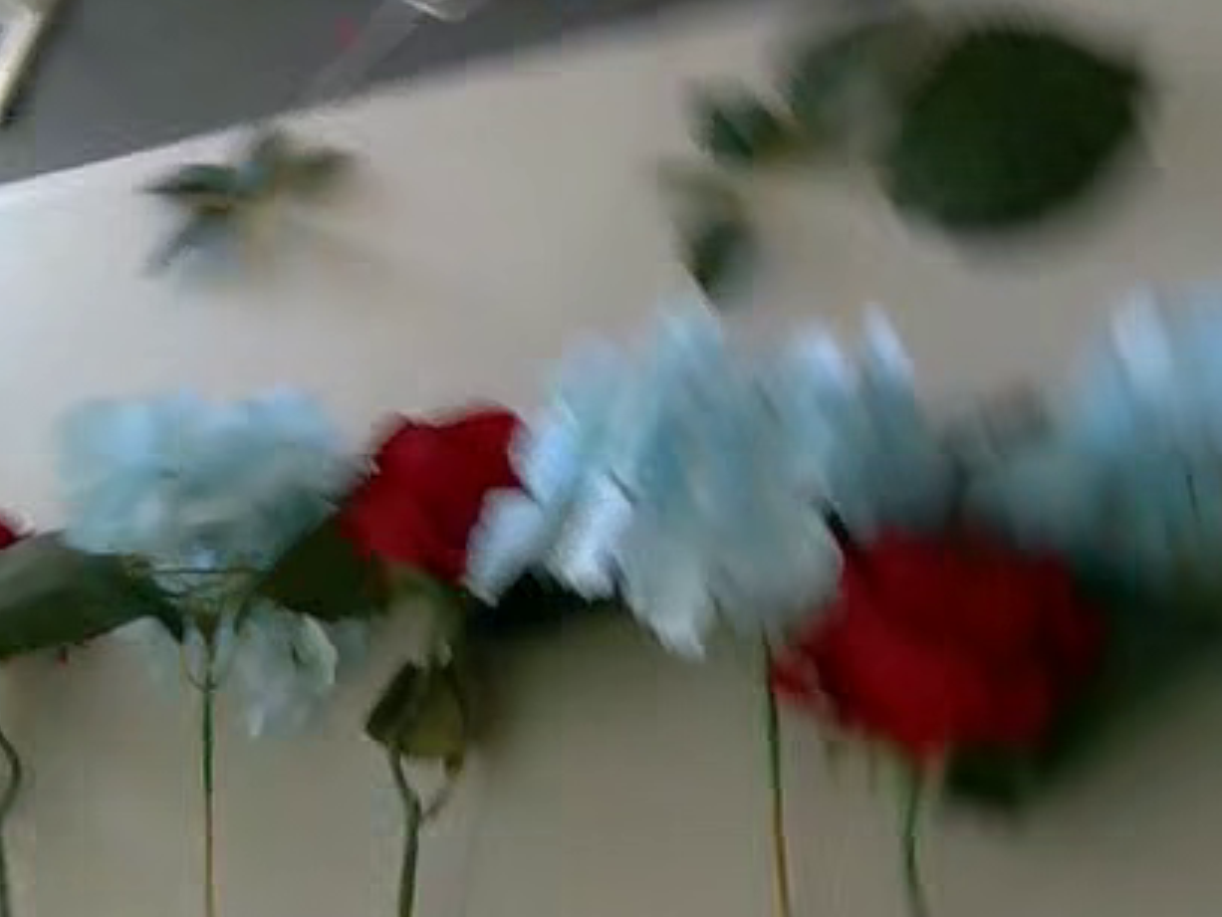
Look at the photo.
[request] What would you say the width of the red flower at (x=915, y=646) is?
[reply] approximately 61 mm
